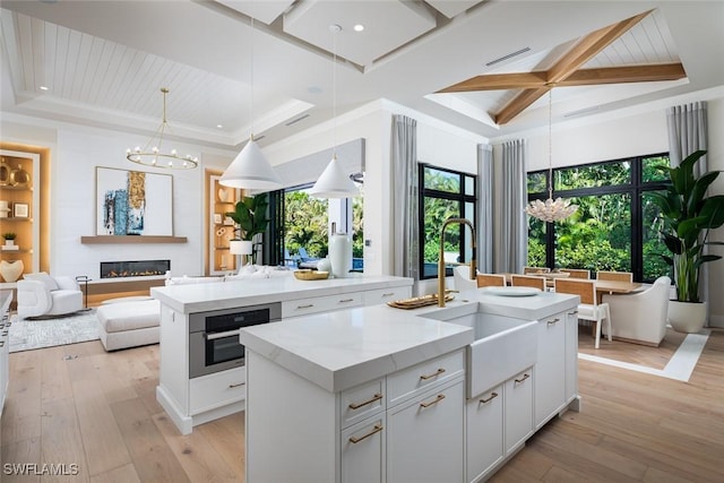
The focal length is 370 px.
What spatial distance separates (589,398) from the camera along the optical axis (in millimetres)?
2781

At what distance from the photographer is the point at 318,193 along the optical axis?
341 centimetres

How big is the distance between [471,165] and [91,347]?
6104mm

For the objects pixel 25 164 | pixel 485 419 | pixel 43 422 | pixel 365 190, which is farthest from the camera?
pixel 25 164

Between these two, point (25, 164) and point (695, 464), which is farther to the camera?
point (25, 164)

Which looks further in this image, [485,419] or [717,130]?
[717,130]

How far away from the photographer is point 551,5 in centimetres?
284

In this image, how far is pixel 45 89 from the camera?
5250 millimetres

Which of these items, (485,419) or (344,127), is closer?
(485,419)

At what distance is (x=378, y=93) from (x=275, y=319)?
3283 mm

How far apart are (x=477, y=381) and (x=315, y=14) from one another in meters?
2.96

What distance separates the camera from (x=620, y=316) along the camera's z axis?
169 inches

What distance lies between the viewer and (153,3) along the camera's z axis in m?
2.77

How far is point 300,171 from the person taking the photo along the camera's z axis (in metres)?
6.36

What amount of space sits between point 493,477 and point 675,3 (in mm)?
3811

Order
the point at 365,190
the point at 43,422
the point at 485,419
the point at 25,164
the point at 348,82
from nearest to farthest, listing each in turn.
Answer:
the point at 485,419
the point at 43,422
the point at 348,82
the point at 365,190
the point at 25,164

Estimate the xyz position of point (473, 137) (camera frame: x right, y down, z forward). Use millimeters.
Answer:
(2007, -1875, 6590)

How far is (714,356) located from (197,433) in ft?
15.8

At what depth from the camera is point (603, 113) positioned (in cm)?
562

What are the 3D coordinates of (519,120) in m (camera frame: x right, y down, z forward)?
(2.65, -2.03, 6.14)

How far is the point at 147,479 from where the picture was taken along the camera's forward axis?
187cm

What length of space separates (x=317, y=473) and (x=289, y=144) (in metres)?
6.33

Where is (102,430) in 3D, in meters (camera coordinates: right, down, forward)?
(-1.66, 1.21, 2.34)
